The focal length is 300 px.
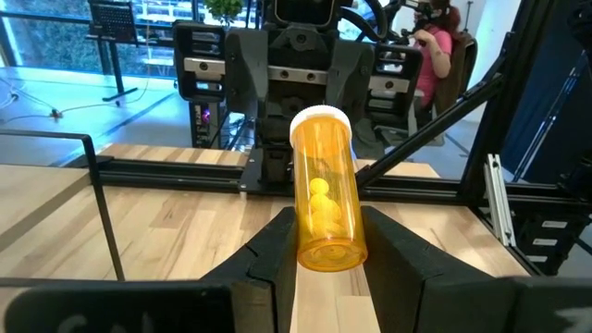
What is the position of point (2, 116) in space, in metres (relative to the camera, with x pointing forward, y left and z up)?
(2.755, 2.753, 0.494)

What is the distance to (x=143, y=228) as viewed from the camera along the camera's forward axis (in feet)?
1.414

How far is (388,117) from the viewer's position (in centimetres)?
24.0

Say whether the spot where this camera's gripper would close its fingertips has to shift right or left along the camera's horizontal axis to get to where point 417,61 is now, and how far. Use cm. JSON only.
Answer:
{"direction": "right", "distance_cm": 7.9}

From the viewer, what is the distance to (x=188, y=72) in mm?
221

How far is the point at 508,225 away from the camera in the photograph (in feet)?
1.556

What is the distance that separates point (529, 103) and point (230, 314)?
129.87 inches

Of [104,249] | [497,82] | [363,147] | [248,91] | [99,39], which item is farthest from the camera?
[99,39]

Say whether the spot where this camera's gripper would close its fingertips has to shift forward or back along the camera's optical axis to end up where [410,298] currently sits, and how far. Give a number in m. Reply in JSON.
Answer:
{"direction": "back", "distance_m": 0.045}

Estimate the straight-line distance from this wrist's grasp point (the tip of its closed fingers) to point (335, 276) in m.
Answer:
0.293

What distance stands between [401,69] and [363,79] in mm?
42

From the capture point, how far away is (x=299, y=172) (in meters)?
0.110

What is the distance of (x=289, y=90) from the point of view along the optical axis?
0.231 m

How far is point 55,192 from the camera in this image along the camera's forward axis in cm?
23.7

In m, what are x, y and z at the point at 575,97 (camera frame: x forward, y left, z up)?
(2.156, -2.011, 0.522)

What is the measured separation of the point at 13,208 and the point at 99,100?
3.881 meters

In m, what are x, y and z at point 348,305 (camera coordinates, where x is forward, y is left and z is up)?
(0.338, -0.056, -0.154)

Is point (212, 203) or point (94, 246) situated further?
point (212, 203)

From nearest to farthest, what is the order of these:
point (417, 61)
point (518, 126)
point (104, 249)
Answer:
point (417, 61) → point (104, 249) → point (518, 126)

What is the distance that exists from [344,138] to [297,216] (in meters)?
0.038

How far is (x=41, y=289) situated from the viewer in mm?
36

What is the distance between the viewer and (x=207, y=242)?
41.5 cm

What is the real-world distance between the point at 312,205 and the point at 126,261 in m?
0.367

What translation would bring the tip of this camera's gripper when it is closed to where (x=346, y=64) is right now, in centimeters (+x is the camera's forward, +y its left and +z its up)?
(8.7, -2.1, 8.8)

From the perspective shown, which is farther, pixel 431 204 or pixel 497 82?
pixel 431 204

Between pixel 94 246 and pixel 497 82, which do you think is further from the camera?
pixel 497 82

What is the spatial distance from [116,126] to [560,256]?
332.2cm
